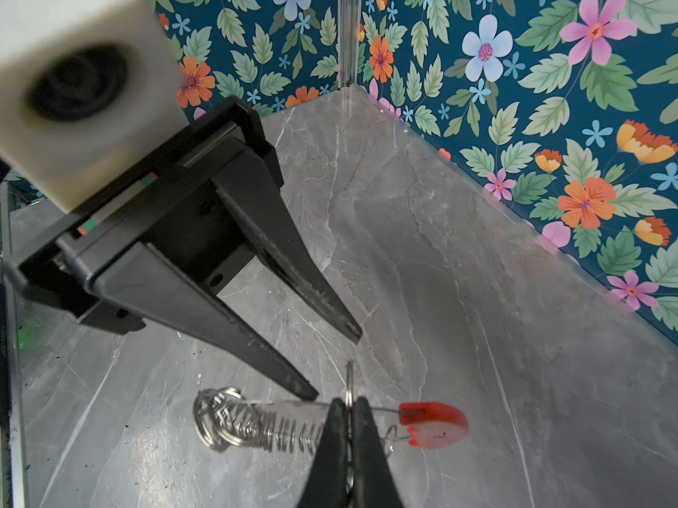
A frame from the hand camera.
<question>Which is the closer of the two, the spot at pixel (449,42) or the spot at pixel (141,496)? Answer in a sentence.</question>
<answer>Looking at the spot at pixel (449,42) and the spot at pixel (141,496), what sits nearer the lens is the spot at pixel (141,496).</answer>
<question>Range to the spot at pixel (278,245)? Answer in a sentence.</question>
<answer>Relative to the camera, the spot at pixel (278,245) sits at a depth of 11.1 cm.</answer>
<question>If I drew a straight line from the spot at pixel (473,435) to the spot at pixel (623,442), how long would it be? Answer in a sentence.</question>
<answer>The spot at pixel (473,435) and the spot at pixel (623,442) sit about 17.2 cm from each other.</answer>
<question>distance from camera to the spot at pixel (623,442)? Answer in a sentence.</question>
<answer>The scene depth at the spot at pixel (623,442) is 33.3 cm.</answer>
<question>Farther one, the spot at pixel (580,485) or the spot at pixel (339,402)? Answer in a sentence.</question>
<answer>Between the spot at pixel (580,485) and the spot at pixel (339,402), the more distant from the lens is the spot at pixel (580,485).</answer>
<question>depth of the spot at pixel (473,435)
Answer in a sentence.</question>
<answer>The image puts the spot at pixel (473,435) at a depth of 33.8 cm.</answer>
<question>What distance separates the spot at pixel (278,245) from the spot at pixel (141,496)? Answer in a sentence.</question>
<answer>The distance separating the spot at pixel (278,245) and the spot at pixel (141,496) is roughly 35.6 cm.</answer>
